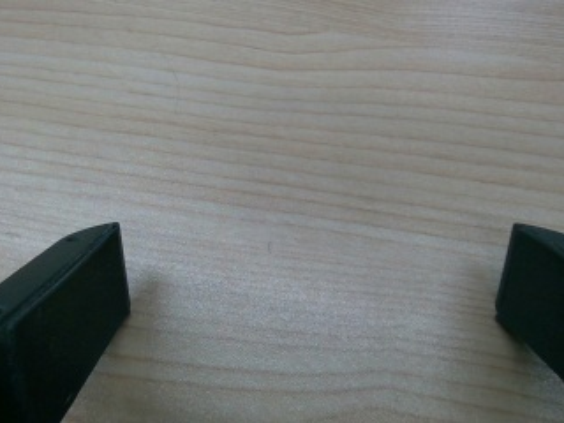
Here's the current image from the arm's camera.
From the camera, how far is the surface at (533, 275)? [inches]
3.0
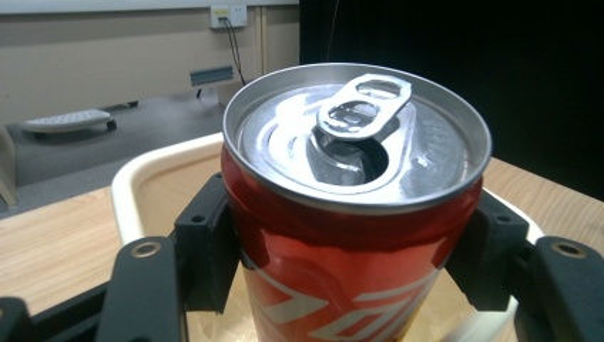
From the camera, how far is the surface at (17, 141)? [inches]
64.1
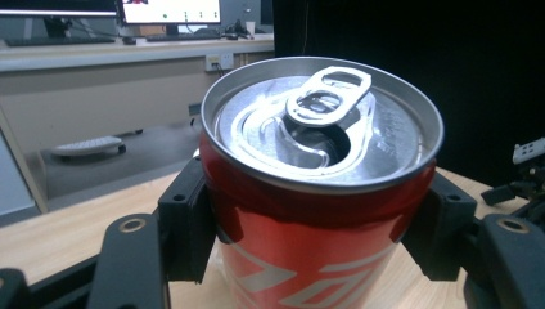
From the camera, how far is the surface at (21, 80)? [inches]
44.8
